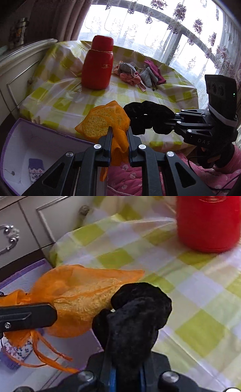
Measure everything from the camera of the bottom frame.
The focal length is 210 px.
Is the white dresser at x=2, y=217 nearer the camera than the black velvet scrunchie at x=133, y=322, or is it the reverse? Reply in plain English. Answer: The white dresser at x=2, y=217 and the black velvet scrunchie at x=133, y=322 differ in depth, and the closer of them is the black velvet scrunchie.
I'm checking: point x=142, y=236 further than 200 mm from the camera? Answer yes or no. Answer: yes
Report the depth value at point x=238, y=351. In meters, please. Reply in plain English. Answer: Relative to the camera, point x=238, y=351 sits at a depth of 0.22 m.
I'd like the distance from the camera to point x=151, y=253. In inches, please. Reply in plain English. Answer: From the viewpoint of this photo, point x=151, y=253 is 15 in away.
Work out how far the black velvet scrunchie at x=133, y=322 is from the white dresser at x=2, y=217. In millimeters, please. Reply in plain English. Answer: The straight-line distance between the black velvet scrunchie at x=133, y=322 and the white dresser at x=2, y=217 is 503 mm.
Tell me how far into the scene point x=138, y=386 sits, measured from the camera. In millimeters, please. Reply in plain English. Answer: From the viewpoint of this photo, point x=138, y=386 is 85 mm away.
